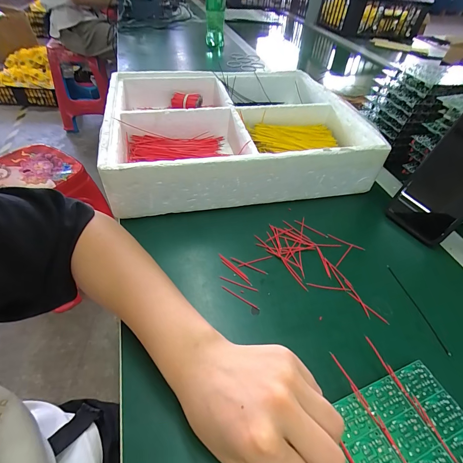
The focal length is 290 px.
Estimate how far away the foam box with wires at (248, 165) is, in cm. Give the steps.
Edges: (99, 176), (390, 145)
Actual span ≈ 49.1 cm
Span in pixels = √((390 − 99)² + (176 − 145)²) = 293 px
Depth = focal length × actual span ÷ span in pixels = 290 × 49.1 ÷ 293 = 48.6 cm
